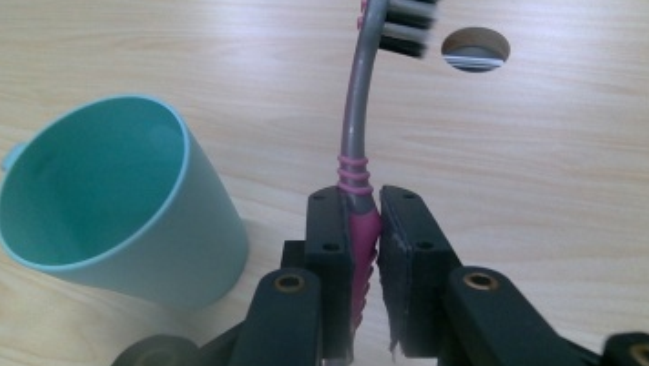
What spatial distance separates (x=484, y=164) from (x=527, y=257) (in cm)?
6.4

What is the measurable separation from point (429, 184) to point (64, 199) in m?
0.205

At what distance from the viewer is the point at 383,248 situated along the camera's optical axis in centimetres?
9.8

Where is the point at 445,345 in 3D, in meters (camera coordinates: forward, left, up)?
(0.077, -0.024, -0.032)

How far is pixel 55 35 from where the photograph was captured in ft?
1.334

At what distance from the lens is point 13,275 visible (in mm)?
264

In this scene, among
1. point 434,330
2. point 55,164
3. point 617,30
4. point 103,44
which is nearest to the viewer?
point 434,330

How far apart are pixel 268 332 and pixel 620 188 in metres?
0.252

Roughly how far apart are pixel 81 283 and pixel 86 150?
0.075 meters

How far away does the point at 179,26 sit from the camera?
38.1cm

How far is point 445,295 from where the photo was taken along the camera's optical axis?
73 mm

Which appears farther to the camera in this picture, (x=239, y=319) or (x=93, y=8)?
(x=93, y=8)

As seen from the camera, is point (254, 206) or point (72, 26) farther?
point (72, 26)

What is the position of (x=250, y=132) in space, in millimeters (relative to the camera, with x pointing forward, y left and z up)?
(298, 55, 38)

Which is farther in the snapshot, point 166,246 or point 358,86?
point 166,246

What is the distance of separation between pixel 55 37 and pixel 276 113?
0.274 metres

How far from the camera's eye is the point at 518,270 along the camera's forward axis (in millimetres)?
216

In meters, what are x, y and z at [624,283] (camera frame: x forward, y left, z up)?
(0.204, -0.157, -0.053)

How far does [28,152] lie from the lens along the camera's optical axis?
0.182m

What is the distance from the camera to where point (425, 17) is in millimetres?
105

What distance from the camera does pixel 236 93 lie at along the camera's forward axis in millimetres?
321

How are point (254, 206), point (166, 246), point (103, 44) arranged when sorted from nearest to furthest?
1. point (166, 246)
2. point (254, 206)
3. point (103, 44)

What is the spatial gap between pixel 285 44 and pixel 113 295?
9.24 inches
